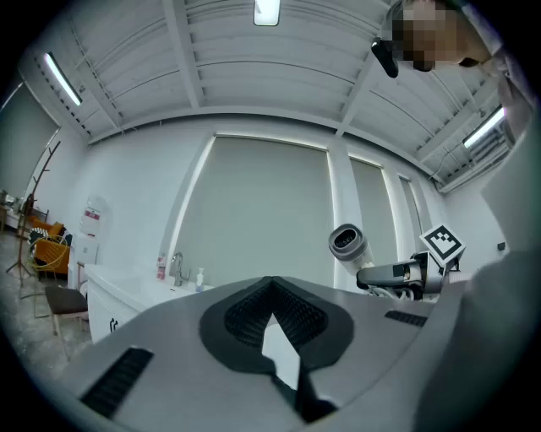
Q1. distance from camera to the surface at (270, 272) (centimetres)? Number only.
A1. 104.3

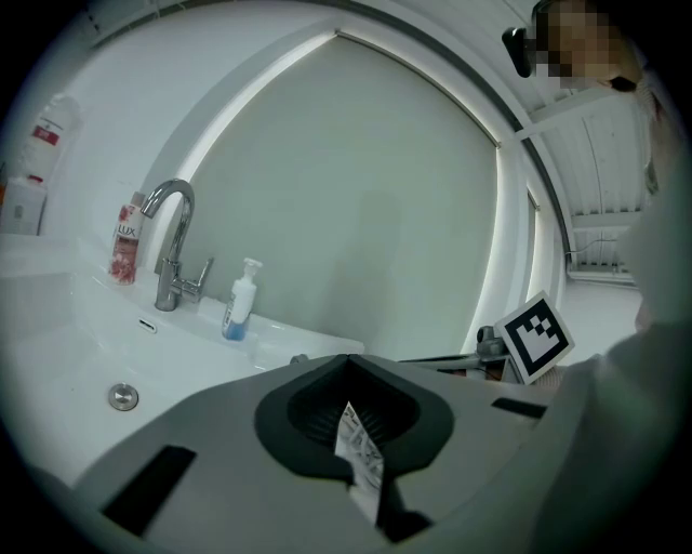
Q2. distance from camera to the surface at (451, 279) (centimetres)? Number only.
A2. 73.4

